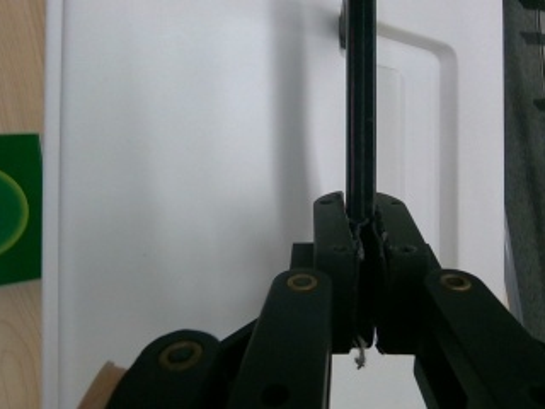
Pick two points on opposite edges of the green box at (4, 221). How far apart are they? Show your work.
Physical span ≈ 8.3 cm
Edges: (4, 135), (4, 283)
Span in the image = 283 - 135 = 148 px
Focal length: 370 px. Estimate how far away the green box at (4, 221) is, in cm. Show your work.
Distance = focal length * physical span / span in the image = 370 * 8.3 / 148 = 20.8 cm
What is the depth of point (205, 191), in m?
0.164
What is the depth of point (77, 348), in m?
0.129
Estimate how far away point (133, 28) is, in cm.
14.3
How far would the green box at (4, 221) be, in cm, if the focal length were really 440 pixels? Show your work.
Distance = focal length * physical span / span in the image = 440 * 8.3 / 148 = 24.7 cm
